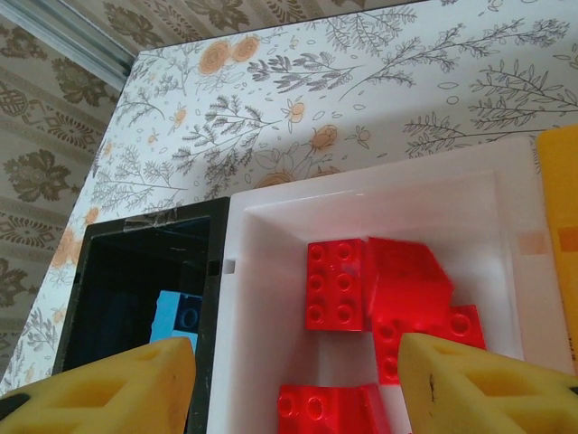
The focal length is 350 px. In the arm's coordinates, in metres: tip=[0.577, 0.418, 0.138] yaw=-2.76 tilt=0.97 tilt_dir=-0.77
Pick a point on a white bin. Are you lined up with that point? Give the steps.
White bin: pixel (468, 202)
Where the gripper would land if it went straight down: (389, 357)
Error right in the picture ≈ 0.047 m
Error up in the picture ≈ 0.053 m
Picture right, in the arm's axes = (cos(yaw), sin(yaw)) = (cos(-2.76), sin(-2.76)) = (-0.928, -0.372)
Picture up, in the arm's axes = (-sin(yaw), cos(yaw)) = (0.372, -0.928)
Move = error right × picture right + error up × picture up = 0.047 × (-0.928, -0.372) + 0.053 × (0.372, -0.928) = (-0.024, -0.067) m
Goal = tip + move = (0.577, 0.418) + (-0.024, -0.067) = (0.553, 0.351) m
Length of the move = √((-0.024)² + (-0.067)²) = 0.071 m
Lined up (within 0.02 m)? 0.071 ≥ 0.02, so no
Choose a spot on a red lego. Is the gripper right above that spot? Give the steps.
Red lego: pixel (334, 261)
Where the gripper would land if it went straight down: (389, 357)
Error right in the picture ≈ -0.024 m
Error up in the picture ≈ 0.050 m
Picture right, in the arm's axes = (cos(yaw), sin(yaw)) = (cos(-2.76), sin(-2.76)) = (-0.928, -0.372)
Picture up, in the arm's axes = (-sin(yaw), cos(yaw)) = (0.372, -0.928)
Move = error right × picture right + error up × picture up = -0.024 × (-0.928, -0.372) + 0.050 × (0.372, -0.928) = (0.041, -0.037) m
Goal = tip + move = (0.577, 0.418) + (0.041, -0.037) = (0.618, 0.381) m
Length of the move = √(0.041² + (-0.037)²) = 0.055 m
Lined up (within 0.02 m)? 0.055 ≥ 0.02, so no
